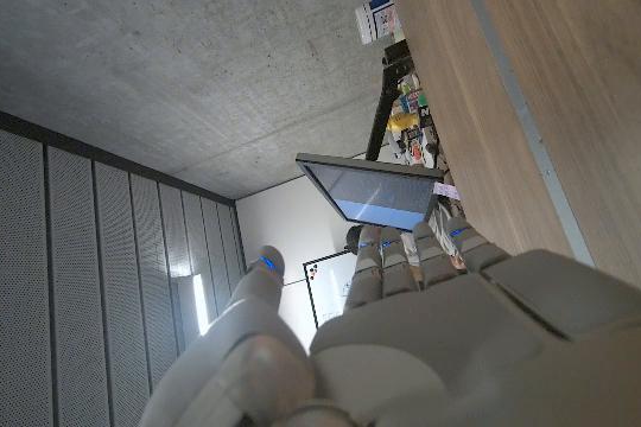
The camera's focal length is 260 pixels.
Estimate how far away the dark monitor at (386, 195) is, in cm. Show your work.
Real size ≈ 36.4 cm
Edges: (316, 187), (435, 201)
Apparent size = √((435 − 316)² + (201 − 187)²) = 120 px
Depth = focal length × real size / apparent size = 260 × 36.4 / 120 = 78.9 cm
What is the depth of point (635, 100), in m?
0.137
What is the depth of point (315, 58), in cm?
129.5
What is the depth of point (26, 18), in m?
0.854
